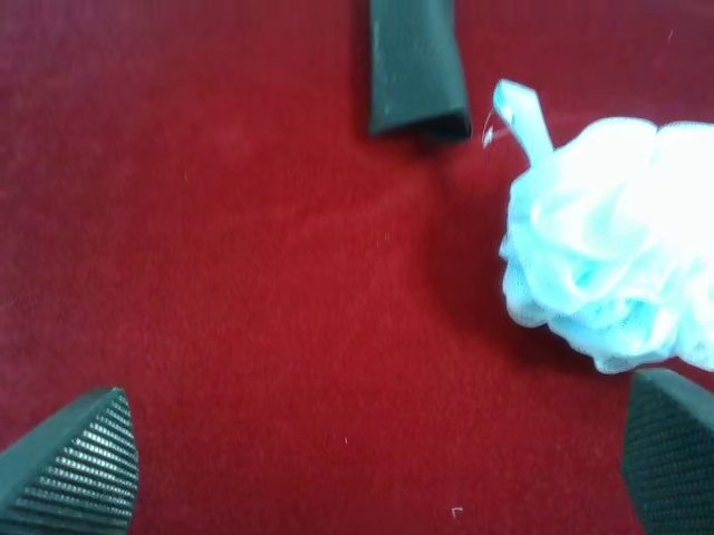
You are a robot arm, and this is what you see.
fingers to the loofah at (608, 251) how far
About 23.1 centimeters from the loofah at (608, 251).
